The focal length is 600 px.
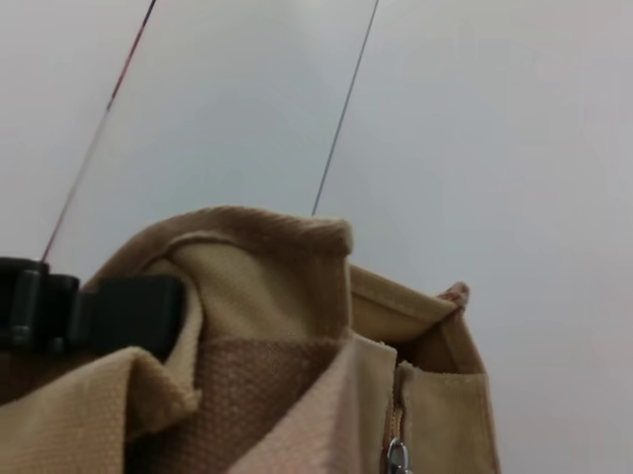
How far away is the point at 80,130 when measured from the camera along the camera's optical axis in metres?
0.842

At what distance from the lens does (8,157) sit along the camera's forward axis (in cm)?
77.4

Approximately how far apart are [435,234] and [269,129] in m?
0.263

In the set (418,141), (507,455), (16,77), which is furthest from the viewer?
(16,77)

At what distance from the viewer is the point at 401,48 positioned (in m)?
0.674

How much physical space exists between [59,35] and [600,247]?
2.339 feet

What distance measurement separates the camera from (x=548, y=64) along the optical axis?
1.884ft

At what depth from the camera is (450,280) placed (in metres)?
0.537

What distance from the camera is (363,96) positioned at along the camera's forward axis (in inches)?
26.51

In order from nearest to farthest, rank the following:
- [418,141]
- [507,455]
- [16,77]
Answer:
[507,455] < [418,141] < [16,77]

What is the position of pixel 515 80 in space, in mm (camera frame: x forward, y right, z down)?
(586, 187, -154)

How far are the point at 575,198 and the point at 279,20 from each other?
0.458 m

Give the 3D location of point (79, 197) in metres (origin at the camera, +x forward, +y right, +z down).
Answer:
(0.833, -0.336, -0.057)

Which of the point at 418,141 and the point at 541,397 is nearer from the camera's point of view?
the point at 541,397

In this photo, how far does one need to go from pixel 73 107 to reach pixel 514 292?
64.1cm

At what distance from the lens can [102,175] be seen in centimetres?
82.9

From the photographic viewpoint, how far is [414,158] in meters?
0.609

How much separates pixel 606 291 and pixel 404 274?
17.2cm

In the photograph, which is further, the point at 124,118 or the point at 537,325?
the point at 124,118

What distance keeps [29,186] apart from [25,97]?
115 millimetres

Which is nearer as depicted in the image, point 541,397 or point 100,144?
point 541,397

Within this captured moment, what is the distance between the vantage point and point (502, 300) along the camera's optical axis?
1.663 feet

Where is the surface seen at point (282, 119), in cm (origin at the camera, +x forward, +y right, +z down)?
(71.4, -4.9, -14.2)
